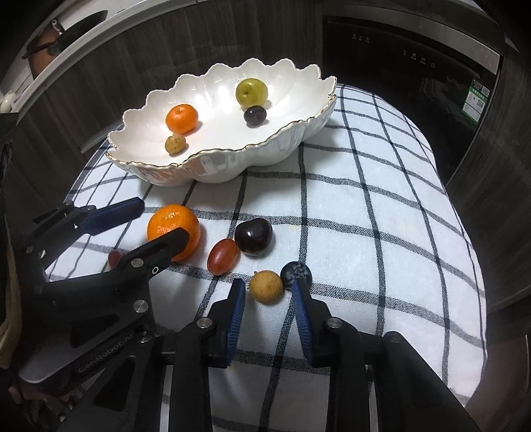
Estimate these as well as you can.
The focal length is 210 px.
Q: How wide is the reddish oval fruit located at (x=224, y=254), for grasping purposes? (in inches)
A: 0.8 in
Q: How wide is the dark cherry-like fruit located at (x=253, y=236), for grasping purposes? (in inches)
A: 1.1 in
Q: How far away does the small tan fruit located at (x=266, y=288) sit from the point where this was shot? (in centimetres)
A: 12.1 cm
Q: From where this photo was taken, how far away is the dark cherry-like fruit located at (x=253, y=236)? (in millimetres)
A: 140 mm
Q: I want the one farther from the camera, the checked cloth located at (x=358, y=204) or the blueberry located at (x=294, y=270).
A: the checked cloth
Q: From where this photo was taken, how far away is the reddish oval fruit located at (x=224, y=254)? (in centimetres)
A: 14.1 cm
